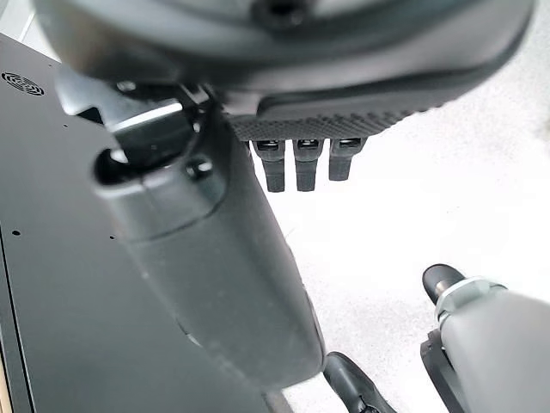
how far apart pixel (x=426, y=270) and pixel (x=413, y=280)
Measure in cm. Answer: 2.9cm
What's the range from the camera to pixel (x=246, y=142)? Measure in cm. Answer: 9.4cm
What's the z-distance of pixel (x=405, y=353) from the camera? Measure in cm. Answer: 46.5cm
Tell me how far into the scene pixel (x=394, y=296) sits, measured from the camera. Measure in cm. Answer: 48.4cm
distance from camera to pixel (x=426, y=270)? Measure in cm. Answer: 46.8cm
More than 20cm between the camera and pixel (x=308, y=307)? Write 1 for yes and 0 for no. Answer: 0
